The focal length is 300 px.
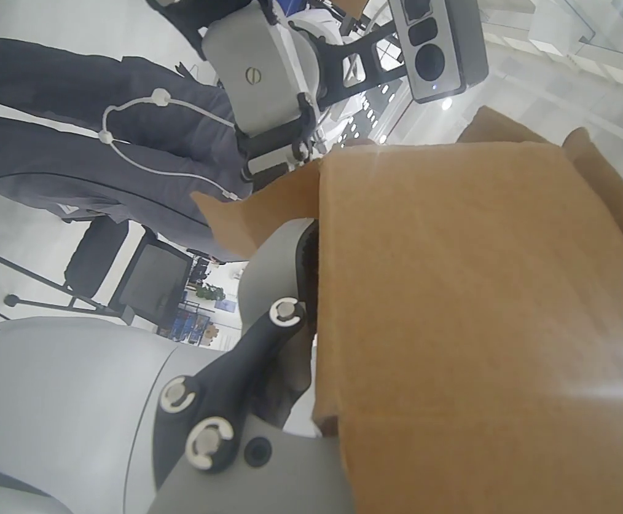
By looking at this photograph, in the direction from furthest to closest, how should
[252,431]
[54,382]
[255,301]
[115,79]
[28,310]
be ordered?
[28,310]
[115,79]
[54,382]
[255,301]
[252,431]

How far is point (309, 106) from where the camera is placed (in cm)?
16.0

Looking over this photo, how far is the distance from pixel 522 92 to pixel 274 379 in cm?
668.6

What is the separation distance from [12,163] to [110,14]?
1175 mm

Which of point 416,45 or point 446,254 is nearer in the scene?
point 446,254

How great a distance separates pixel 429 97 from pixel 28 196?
2.780 ft

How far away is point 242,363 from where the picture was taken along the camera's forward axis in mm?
72

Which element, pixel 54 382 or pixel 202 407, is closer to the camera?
pixel 202 407

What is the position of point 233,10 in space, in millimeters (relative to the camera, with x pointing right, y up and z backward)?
(-38, 119, -135)

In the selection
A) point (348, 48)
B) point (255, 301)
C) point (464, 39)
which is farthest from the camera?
point (348, 48)

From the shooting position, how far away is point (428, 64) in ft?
0.493

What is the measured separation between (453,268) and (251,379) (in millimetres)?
54

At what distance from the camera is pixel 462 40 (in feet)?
0.442

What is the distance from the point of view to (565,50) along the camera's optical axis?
147.28 inches

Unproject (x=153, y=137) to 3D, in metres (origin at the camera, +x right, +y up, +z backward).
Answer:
(-0.385, 0.291, -0.713)

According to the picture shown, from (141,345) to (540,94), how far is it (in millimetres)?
6409

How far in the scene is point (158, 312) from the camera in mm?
1784

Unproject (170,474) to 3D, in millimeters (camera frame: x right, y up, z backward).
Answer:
(-27, -42, -57)

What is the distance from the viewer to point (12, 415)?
27.0 centimetres

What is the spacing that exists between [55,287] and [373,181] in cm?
162.5

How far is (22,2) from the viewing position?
826mm

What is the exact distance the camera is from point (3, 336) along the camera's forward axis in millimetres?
326
